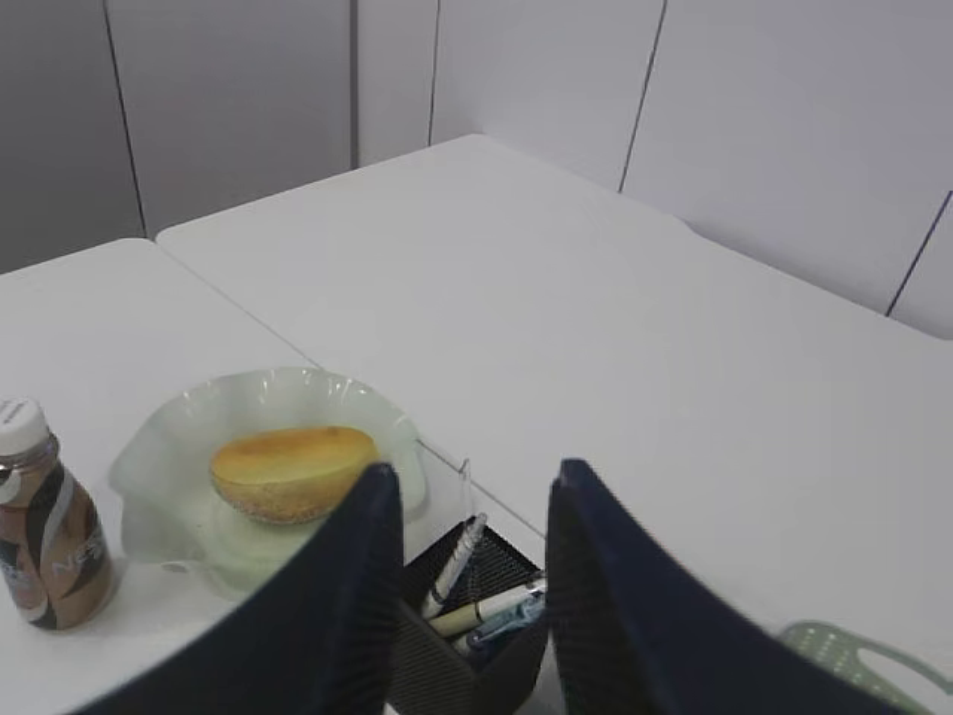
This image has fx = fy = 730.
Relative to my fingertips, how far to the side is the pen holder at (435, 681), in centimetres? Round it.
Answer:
It comes to 2 cm to the left.
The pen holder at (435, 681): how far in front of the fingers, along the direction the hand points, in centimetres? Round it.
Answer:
Roughly 19 cm ahead of the tips.
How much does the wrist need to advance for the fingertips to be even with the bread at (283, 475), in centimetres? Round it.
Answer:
Close to 34 cm.
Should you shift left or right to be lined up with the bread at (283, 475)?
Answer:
Pretty sure it's left.
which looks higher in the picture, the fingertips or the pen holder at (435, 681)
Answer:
The fingertips are higher in the picture.
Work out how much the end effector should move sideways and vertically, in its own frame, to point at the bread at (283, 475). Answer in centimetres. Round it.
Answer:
The gripper should go 13 cm to the left and 24 cm down.
